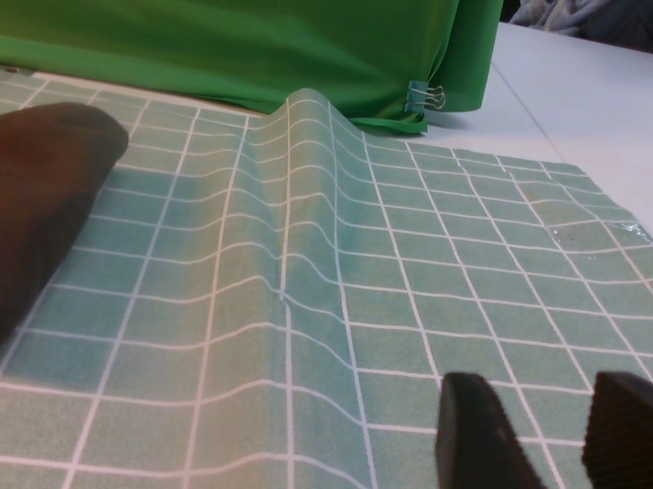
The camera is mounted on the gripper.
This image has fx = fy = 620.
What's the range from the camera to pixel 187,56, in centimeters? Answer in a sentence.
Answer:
Pixel 187,56 appears at a camera distance of 63.0 centimeters.
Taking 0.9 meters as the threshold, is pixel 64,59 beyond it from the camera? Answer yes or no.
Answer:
no
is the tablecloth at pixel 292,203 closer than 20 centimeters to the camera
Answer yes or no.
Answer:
no
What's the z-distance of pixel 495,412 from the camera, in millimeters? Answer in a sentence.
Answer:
Pixel 495,412 sits 95 millimeters from the camera.
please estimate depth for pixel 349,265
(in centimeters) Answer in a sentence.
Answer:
Measured from the camera, pixel 349,265 is 44.3 centimeters away.
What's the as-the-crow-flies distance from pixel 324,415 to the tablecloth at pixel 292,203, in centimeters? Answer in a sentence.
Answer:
As the crow flies, pixel 324,415 to the tablecloth at pixel 292,203 is 20.6 centimeters.
